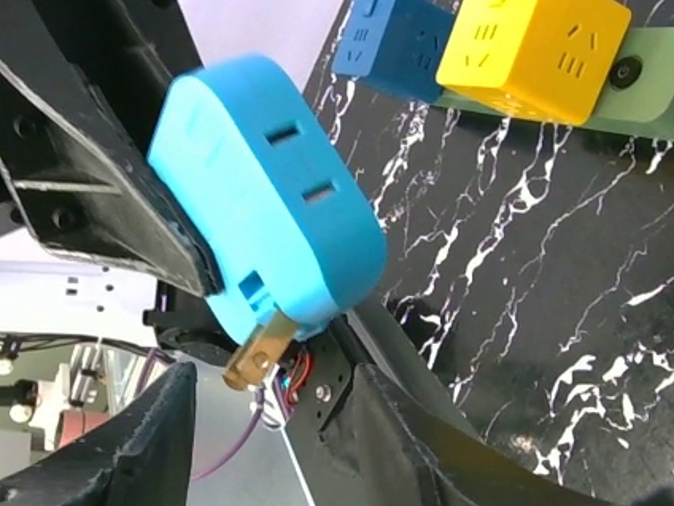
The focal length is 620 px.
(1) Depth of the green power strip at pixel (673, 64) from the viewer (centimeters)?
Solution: 30.5 cm
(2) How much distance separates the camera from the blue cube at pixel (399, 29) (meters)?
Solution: 0.416 m
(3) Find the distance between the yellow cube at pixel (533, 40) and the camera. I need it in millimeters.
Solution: 305 mm
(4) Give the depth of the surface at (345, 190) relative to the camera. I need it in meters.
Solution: 0.119 m
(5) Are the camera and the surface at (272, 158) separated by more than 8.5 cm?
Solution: Yes
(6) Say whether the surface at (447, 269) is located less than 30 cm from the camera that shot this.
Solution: No
